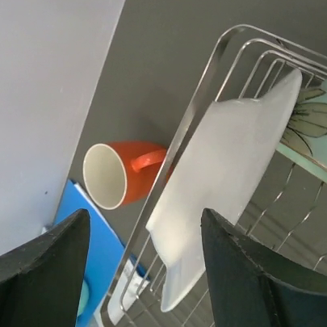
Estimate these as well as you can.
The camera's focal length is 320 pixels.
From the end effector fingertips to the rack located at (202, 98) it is 269 mm.
